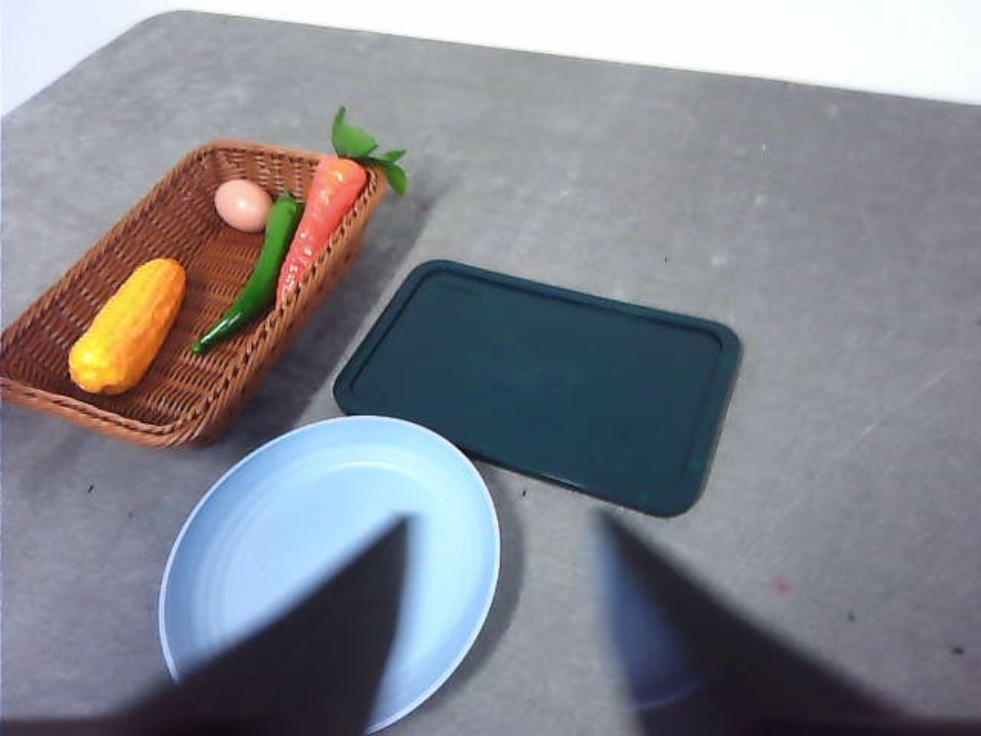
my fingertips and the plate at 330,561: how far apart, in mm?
339

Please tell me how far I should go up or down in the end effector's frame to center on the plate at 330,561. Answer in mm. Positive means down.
198

